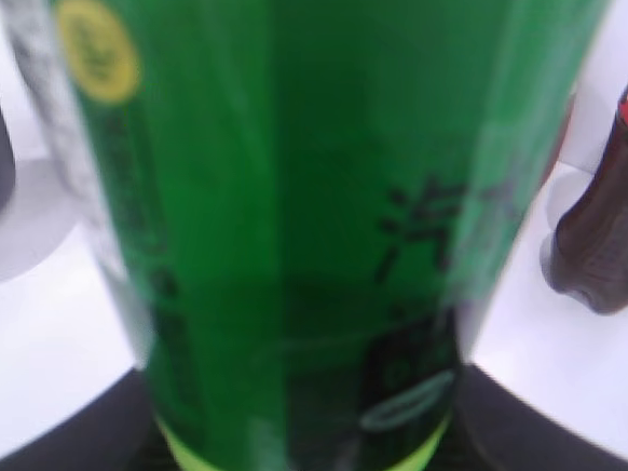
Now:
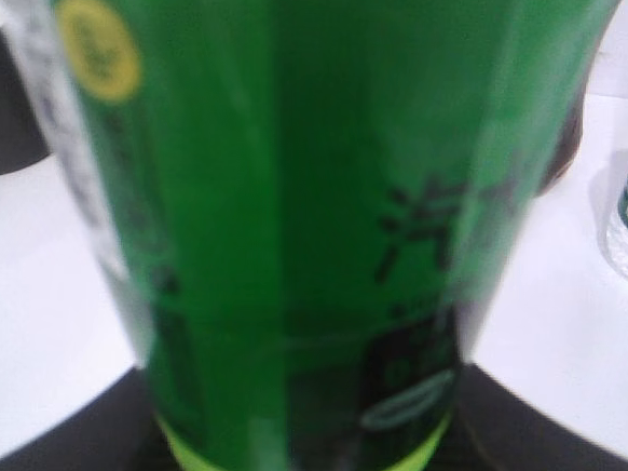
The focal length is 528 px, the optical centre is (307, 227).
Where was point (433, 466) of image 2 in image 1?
on the gripper
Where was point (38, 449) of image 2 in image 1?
on the gripper
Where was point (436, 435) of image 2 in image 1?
on the gripper
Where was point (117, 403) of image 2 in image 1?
on the gripper
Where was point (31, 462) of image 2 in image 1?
on the gripper
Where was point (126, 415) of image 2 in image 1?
on the gripper
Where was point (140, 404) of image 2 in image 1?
on the gripper
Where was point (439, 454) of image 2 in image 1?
on the gripper
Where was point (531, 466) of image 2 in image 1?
on the gripper
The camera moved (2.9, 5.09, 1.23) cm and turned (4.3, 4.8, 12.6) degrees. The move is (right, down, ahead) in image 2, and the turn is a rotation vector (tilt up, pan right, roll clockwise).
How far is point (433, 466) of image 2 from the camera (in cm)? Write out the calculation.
In image 1: it moves with the camera, so can't triangulate
Depth ≈ 7.7 cm
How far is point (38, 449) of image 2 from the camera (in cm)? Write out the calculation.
In image 1: it moves with the camera, so can't triangulate
Depth ≈ 6.7 cm
